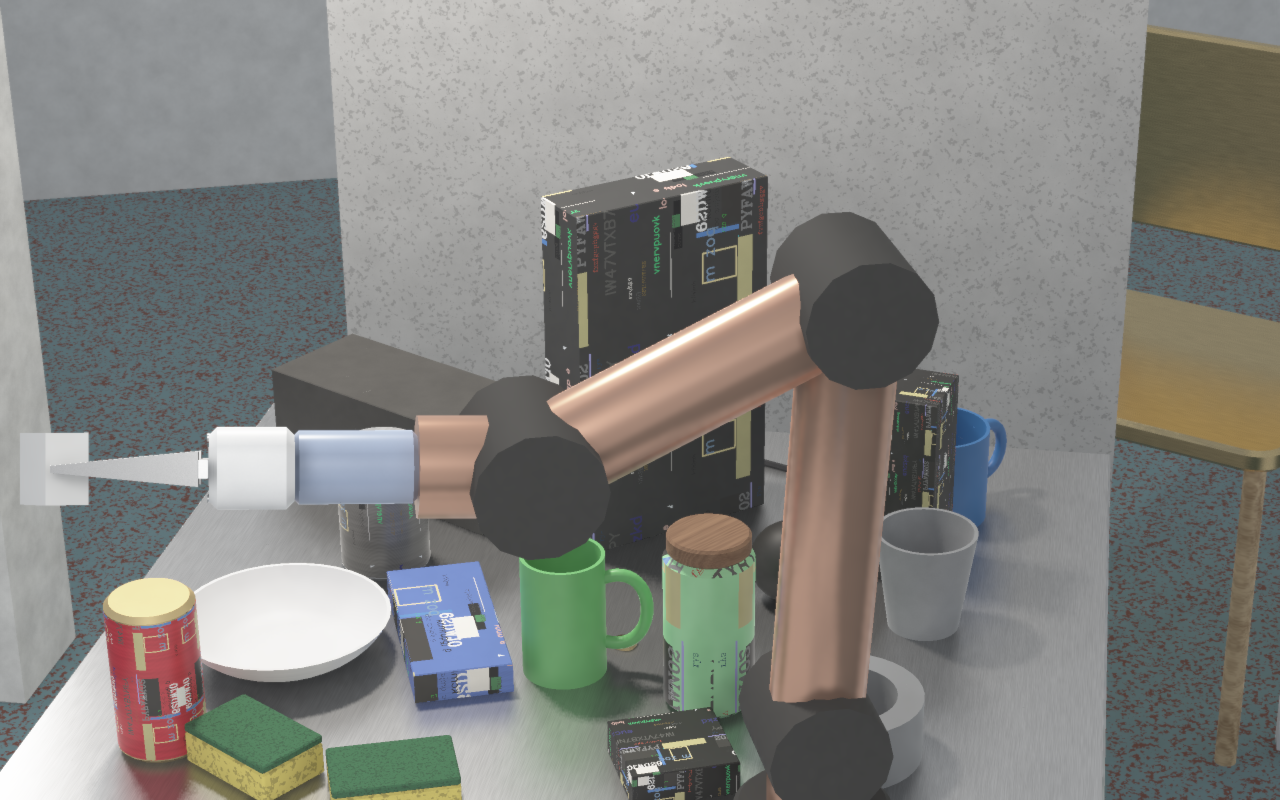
[INFO] the can located at (154, 666) depth estimate: 5.8 feet
[INFO] the point at (314, 735) depth estimate: 5.9 feet
[INFO] the sponge located at (395, 770) depth estimate: 5.8 feet
[INFO] the box located at (449, 632) depth estimate: 6.4 feet
[INFO] the cup located at (926, 570) depth estimate: 6.3 feet
